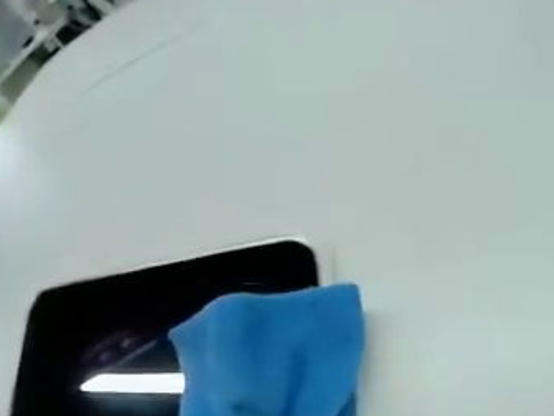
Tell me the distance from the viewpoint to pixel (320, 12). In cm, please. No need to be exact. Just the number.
32
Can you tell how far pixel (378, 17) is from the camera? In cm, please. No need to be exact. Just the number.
28
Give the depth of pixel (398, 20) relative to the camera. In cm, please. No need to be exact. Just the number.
27
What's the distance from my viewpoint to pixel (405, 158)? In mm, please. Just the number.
179
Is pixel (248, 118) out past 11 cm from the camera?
Yes
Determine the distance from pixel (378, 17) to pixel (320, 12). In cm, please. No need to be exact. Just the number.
7
